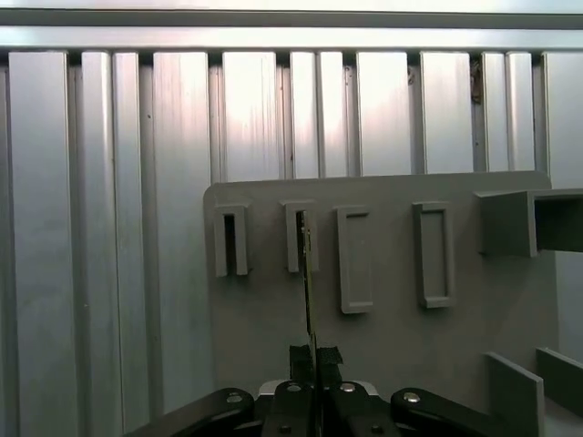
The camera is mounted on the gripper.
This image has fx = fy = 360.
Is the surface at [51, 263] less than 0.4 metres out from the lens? Yes
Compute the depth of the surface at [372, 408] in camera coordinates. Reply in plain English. The surface at [372, 408] sits about 0.102 metres away.
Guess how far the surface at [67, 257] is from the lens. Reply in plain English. That's 0.203 metres.
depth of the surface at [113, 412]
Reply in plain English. The surface at [113, 412] sits about 0.204 metres away.
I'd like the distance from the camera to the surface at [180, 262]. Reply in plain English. The camera is 0.207 metres from the surface at [180, 262].
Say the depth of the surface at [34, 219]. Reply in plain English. Its depth is about 0.203 metres.
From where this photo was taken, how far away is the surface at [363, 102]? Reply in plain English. It's roughly 0.216 metres from the lens.
